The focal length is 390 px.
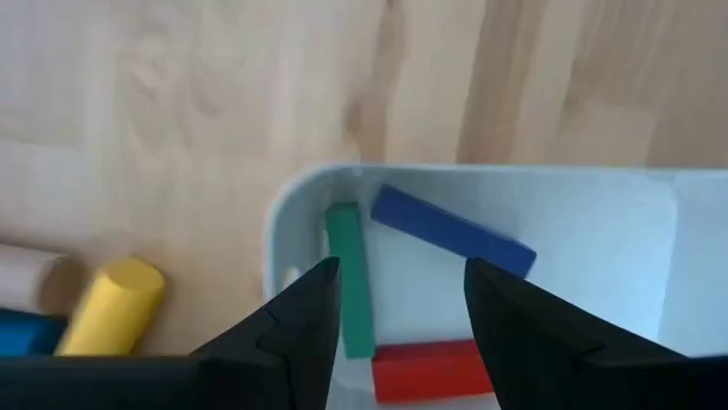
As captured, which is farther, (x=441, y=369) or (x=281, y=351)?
(x=441, y=369)

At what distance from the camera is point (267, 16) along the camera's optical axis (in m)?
0.184

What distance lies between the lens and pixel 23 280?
18.2 cm

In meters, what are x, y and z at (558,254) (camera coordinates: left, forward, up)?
(-0.100, 0.200, -0.026)

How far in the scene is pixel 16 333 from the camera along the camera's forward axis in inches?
7.45

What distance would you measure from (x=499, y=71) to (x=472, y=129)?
29mm

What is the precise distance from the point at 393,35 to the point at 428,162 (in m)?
0.063

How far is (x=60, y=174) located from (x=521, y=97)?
0.775 feet

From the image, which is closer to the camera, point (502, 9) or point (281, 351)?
point (281, 351)

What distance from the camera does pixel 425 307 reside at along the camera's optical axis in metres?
0.206

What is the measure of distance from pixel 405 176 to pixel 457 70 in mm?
56

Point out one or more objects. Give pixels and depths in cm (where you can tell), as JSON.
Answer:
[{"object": "white tray", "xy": [279, 236]}, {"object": "red bar", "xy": [427, 369], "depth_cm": 19.6}, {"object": "green bar", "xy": [351, 279], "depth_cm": 19.4}, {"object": "blue bar", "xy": [451, 232], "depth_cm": 19.4}]

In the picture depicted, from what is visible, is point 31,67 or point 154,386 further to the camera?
point 31,67

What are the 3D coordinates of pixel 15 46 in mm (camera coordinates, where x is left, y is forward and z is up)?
(170, 188, 77)

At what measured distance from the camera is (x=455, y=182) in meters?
0.195

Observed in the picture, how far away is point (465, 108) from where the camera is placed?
0.622ft

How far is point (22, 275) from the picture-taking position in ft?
0.600

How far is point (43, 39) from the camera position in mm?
188
